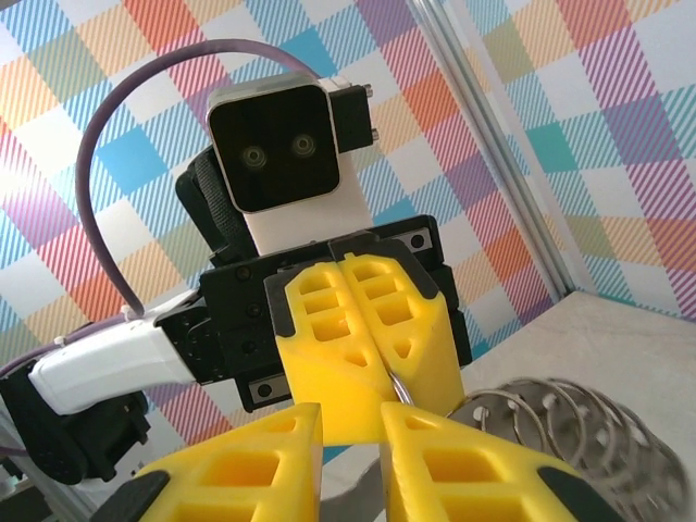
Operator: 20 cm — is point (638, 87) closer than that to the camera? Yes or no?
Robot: no
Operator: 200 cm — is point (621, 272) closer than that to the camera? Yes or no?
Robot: yes
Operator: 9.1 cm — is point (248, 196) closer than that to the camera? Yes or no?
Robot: no
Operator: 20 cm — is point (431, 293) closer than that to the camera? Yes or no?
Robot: yes
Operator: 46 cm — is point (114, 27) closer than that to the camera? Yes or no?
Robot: no
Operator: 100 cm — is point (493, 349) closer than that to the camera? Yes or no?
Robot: yes
